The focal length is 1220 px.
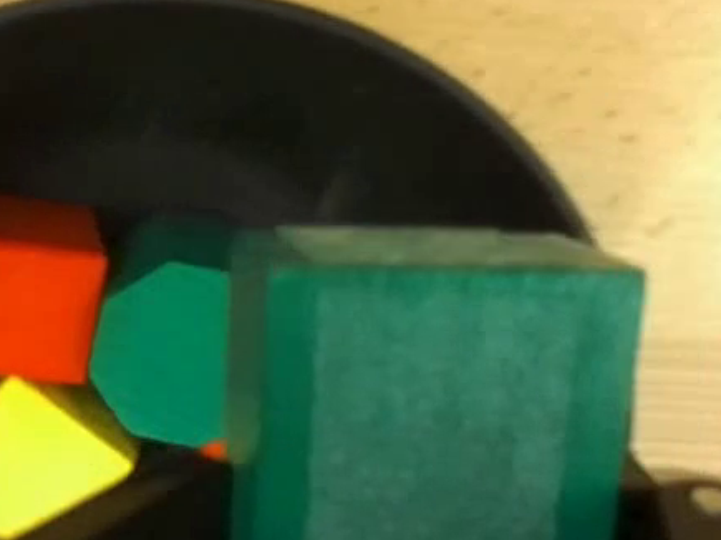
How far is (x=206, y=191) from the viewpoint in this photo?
254 millimetres

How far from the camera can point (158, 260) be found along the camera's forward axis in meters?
0.230

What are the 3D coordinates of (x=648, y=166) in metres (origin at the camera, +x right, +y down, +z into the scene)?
(0.060, -0.021, 0.277)

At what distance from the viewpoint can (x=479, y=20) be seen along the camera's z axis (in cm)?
26.0

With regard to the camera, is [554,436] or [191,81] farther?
[191,81]

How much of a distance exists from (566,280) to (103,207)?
0.476 feet

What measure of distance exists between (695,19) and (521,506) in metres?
0.160

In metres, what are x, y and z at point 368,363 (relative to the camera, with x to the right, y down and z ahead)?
(0.001, 0.010, 0.127)

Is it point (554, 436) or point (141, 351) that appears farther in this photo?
point (141, 351)

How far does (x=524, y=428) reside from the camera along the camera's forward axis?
0.433 ft

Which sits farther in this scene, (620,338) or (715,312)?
(715,312)

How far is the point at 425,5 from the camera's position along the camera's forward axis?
25.8 centimetres

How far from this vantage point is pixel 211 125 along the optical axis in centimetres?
24.3

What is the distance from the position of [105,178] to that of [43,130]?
0.017m

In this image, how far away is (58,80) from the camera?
222 millimetres

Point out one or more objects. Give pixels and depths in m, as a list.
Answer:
- green block [431,449]: 0.130 m
- bowl [141,52]: 0.215 m

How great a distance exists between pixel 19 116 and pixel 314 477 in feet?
0.428

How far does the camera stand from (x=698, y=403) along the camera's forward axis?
30.0 cm
